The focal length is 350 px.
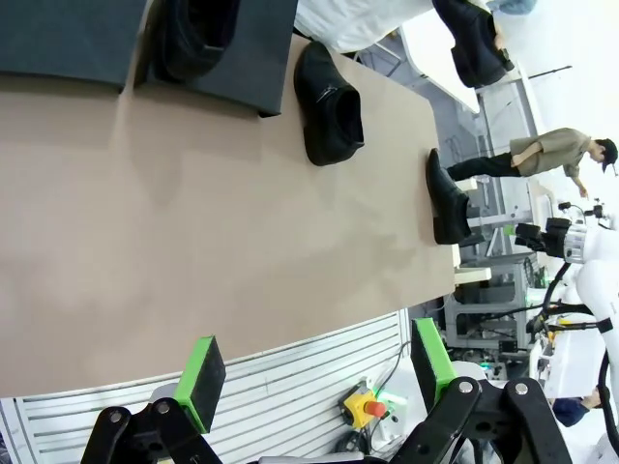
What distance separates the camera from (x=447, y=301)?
267.0cm

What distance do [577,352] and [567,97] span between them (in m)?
2.915

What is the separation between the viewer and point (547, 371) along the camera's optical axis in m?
2.087

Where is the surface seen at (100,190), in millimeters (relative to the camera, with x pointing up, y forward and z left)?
(59, 382, 265)

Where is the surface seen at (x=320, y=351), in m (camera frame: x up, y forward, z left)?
(-0.263, 0.785, -0.020)

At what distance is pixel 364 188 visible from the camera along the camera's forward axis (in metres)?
0.734

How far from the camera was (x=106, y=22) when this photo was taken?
315 mm

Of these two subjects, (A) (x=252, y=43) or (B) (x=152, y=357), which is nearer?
(B) (x=152, y=357)

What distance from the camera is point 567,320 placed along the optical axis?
253.3cm

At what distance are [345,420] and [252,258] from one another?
21.47 inches

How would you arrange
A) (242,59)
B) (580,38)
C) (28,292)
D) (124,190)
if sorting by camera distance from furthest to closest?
(580,38)
(242,59)
(124,190)
(28,292)

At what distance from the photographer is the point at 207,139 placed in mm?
494

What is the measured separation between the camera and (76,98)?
1.182ft

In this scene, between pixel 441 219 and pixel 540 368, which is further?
pixel 540 368

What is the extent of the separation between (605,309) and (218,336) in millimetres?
729

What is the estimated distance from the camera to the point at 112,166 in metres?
0.395

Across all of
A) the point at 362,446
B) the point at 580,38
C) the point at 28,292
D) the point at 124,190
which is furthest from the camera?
the point at 580,38

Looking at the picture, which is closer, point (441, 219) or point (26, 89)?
point (26, 89)

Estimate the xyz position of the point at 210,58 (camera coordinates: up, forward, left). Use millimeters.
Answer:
(195, 336, 111)

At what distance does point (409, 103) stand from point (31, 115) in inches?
35.78

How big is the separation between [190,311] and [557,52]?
4710 millimetres

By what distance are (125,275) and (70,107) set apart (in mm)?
233

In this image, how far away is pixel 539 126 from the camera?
3.187 meters
